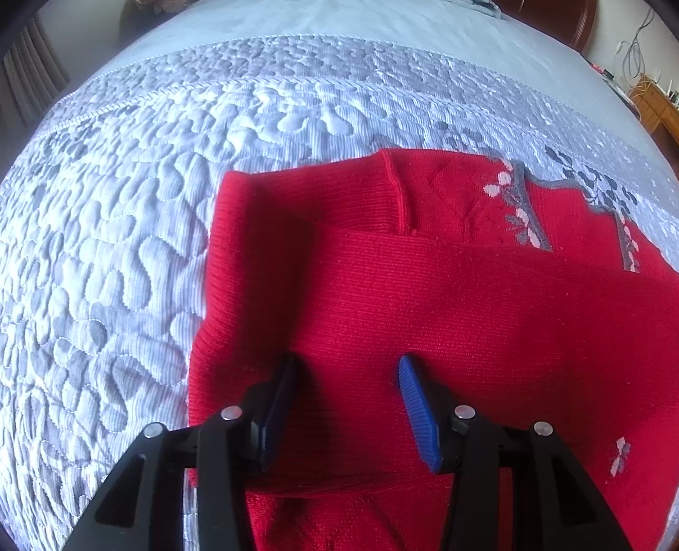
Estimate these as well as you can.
Is there a grey-white quilted bedspread in view? -> yes
Distance from the spot at pixel 236,180 to the spot at pixel 319,241? I need it in inches. -> 1.9 inches
Not the pixel distance, the real one: how far is the spot at pixel 464,288 from the spot at pixel 336,307? I need it in inches. -> 2.2 inches
how far apart the spot at pixel 304,482 and the red knit sweater at 460,308
I need it in inches. -> 3.9 inches
